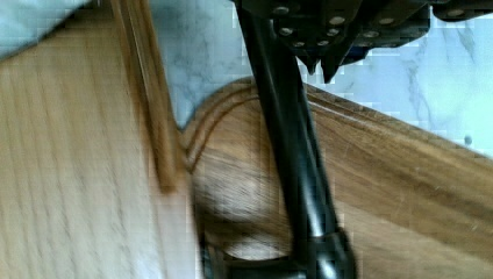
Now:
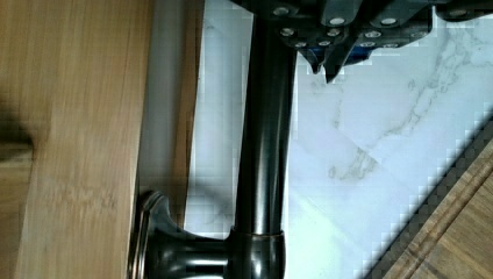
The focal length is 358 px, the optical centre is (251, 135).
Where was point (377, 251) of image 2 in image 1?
out of view
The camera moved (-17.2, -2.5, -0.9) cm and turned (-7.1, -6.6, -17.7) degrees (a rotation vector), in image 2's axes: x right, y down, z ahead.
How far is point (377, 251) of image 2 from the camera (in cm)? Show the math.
In image 1: out of view, so can't triangulate
Estimated depth: about 23.5 cm
